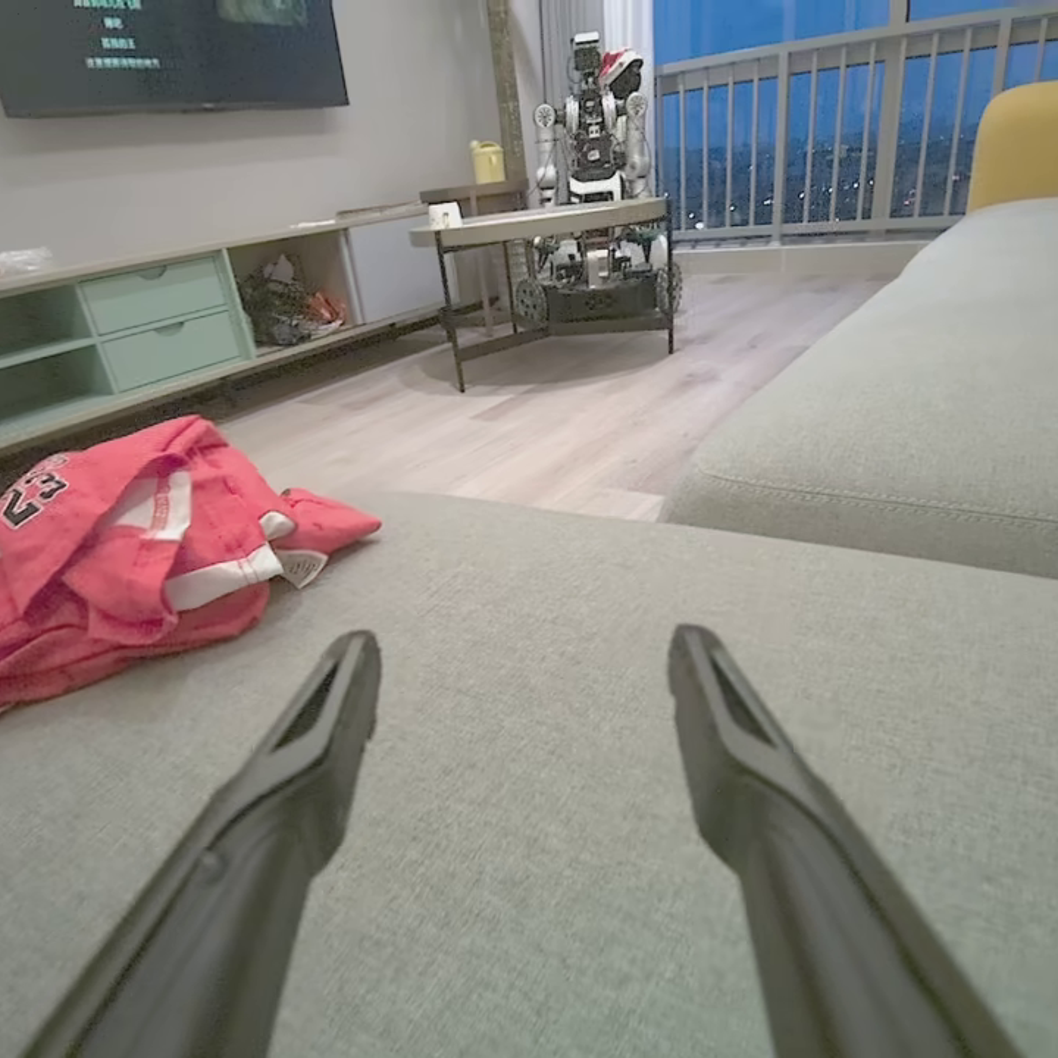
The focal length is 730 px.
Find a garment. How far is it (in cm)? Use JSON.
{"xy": [71, 603], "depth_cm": 34.7}
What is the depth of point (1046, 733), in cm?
23.9
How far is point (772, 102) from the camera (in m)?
3.363
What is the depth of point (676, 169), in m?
3.743
